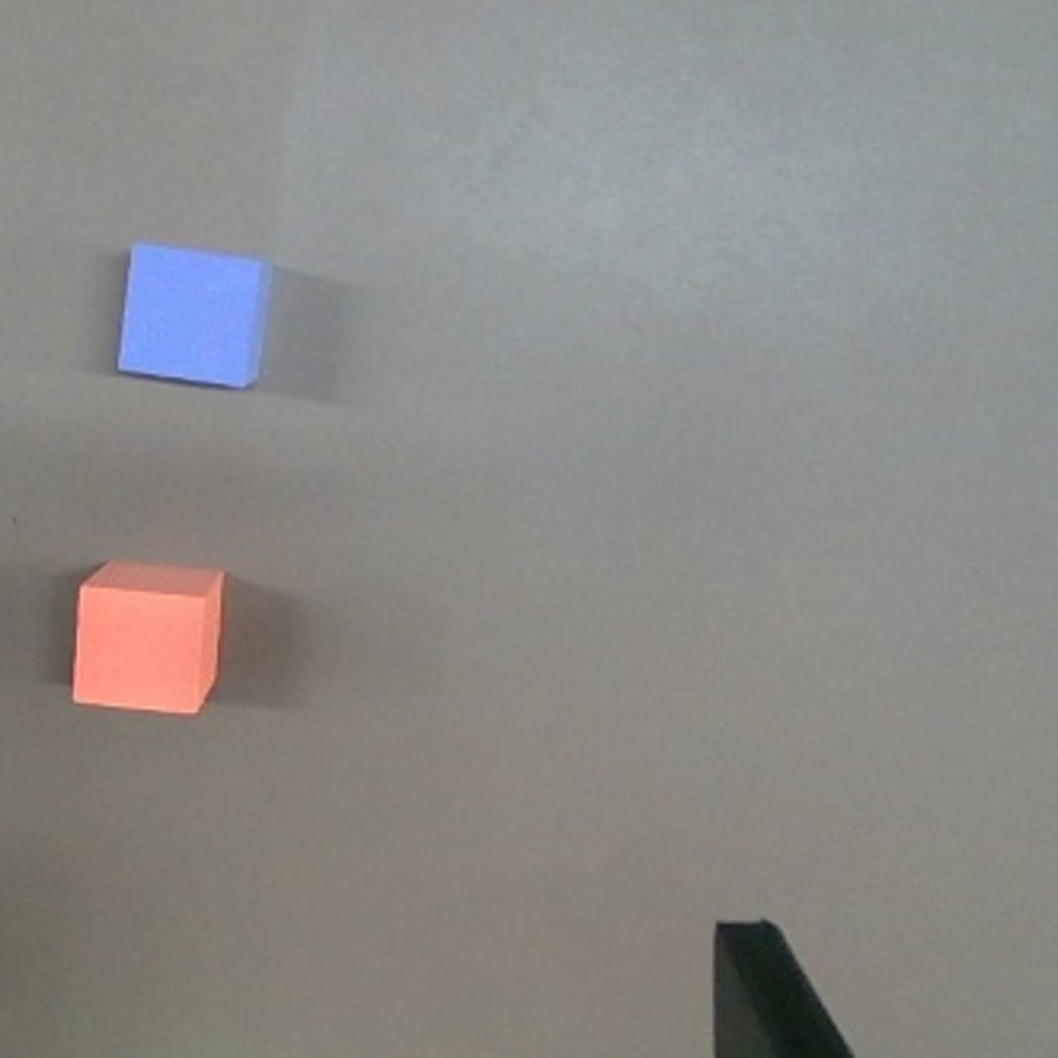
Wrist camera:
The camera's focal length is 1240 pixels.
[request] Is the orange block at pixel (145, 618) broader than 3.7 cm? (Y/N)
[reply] Y
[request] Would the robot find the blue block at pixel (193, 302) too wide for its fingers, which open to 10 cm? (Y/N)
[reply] N
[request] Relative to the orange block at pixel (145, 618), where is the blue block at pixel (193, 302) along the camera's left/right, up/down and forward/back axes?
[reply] right: 3 cm, up: 15 cm, back: 3 cm
